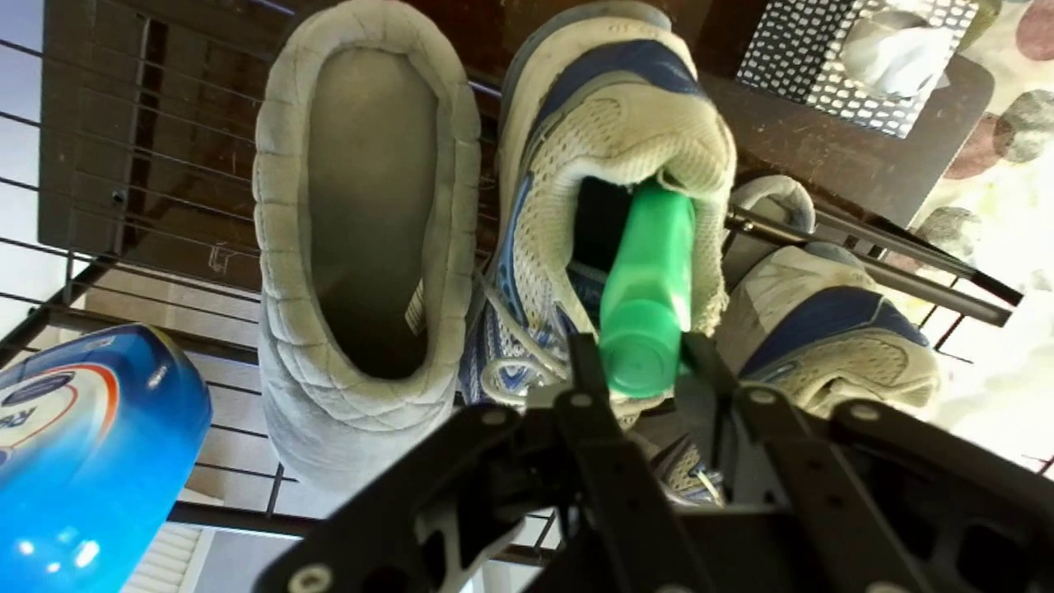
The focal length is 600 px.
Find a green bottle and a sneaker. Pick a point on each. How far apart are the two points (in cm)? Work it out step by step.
Green bottle: pixel (651, 256), depth ≈ 18.1 cm
Sneaker: pixel (633, 123), depth ≈ 19.3 cm
Offset across the image ≈ 4.4 cm
Depth offset = 19.3 - 18.1 = 1.2 cm
Straight-line distance = √(offset across the image² + depth offset²) = √(4.4² + 1.2²) = 4.6 cm
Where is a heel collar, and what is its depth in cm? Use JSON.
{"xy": [701, 170], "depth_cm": 19.7}
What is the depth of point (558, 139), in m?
0.207
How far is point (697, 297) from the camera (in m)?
0.250
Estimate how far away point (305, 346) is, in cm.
25.0
